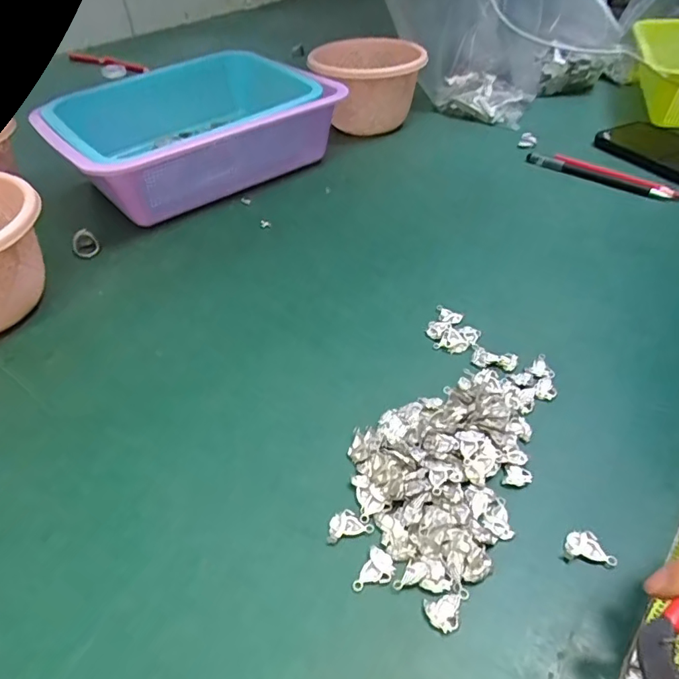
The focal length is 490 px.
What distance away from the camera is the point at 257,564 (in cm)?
25.4

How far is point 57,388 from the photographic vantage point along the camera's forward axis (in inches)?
13.84

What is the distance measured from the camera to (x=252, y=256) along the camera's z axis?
46.4cm

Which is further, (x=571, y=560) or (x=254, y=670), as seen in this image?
(x=571, y=560)

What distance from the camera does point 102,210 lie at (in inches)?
21.03

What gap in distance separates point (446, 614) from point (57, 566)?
0.653 ft

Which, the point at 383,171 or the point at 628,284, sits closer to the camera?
the point at 628,284

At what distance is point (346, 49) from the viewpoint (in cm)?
67.8

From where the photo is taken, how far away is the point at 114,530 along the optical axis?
0.273 m

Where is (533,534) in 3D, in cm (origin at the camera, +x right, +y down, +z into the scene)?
(10.1, 10.2, 25.8)

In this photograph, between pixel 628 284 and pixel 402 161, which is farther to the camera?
pixel 402 161

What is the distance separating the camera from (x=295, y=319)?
1.307ft

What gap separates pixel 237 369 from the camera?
0.362m

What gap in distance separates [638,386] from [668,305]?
0.092 meters

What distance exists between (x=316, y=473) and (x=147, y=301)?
0.735 ft

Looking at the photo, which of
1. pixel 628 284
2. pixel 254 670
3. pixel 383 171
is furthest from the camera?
pixel 383 171

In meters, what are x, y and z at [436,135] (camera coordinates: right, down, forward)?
(0.127, -0.266, 0.646)

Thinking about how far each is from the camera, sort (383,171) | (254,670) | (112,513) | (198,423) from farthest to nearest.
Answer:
(383,171) → (198,423) → (112,513) → (254,670)

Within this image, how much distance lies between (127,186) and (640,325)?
455 millimetres

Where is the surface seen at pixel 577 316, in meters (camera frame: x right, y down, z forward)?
(0.186, -0.018, 0.388)

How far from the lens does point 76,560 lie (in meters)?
0.260

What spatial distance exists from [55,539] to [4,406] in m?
0.124

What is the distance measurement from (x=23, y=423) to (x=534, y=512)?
12.75 inches
